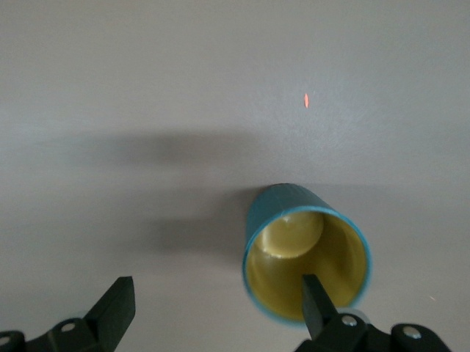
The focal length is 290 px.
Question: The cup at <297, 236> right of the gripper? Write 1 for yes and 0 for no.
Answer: 1

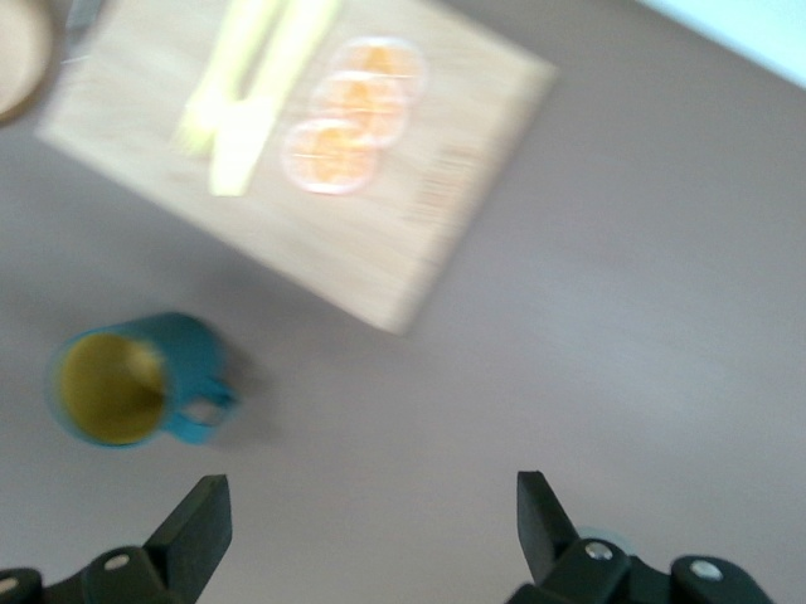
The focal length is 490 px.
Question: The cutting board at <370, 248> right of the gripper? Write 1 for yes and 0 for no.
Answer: 0

